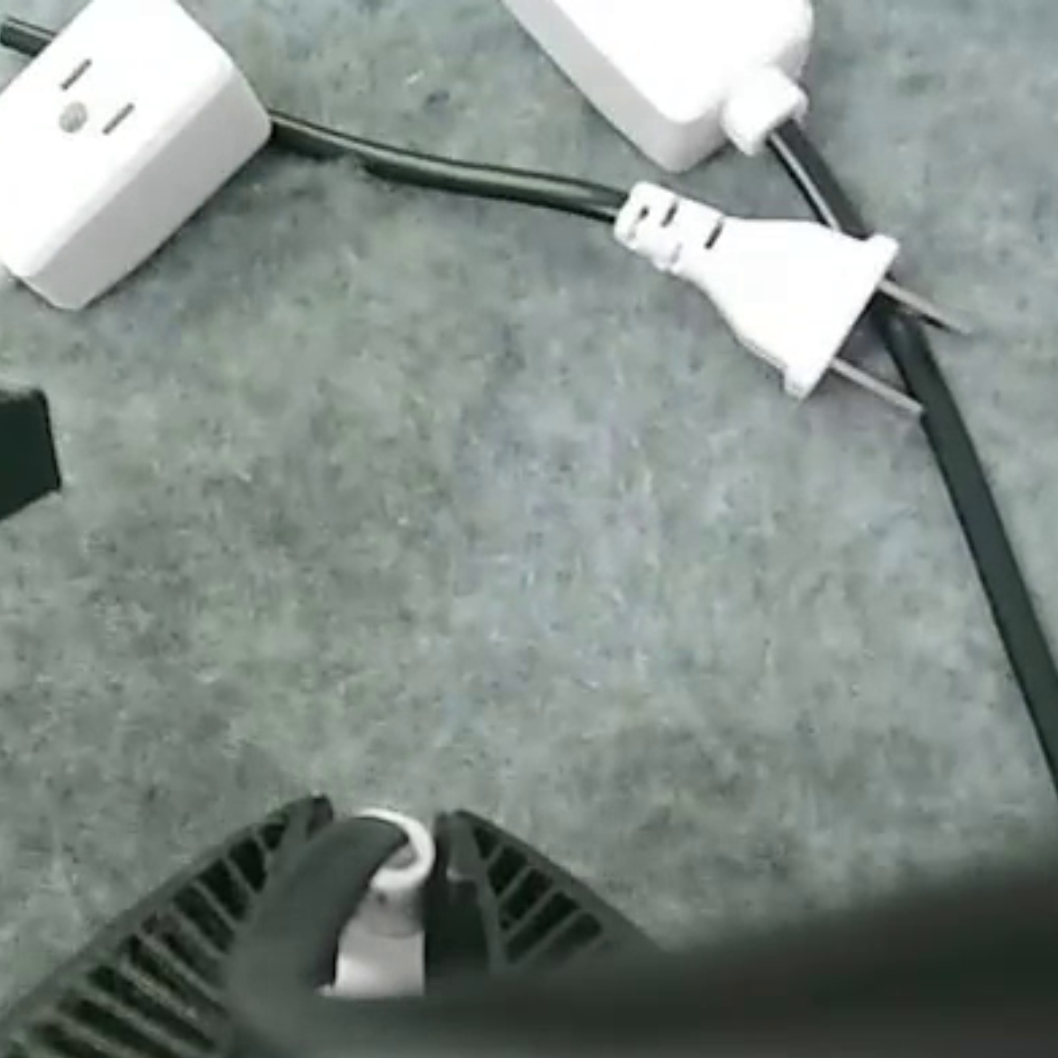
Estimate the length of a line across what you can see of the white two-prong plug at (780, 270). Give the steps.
Actual size ≈ 2.0 cm
Edge pixels: (761, 358), (791, 221)
Apparent size = sqrt((791 - 761)^2 + (358 - 221)^2) = 140 px
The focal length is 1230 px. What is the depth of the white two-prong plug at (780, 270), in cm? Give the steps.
Distance = focal length * actual size / apparent size = 1230 * 2.0 / 140 = 17.6 cm
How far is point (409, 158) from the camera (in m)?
0.21
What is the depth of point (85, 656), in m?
0.20
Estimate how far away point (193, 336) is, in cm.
20.9
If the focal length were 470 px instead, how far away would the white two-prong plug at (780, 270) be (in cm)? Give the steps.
Distance = focal length * actual size / apparent size = 470 * 2.0 / 140 = 6.7 cm
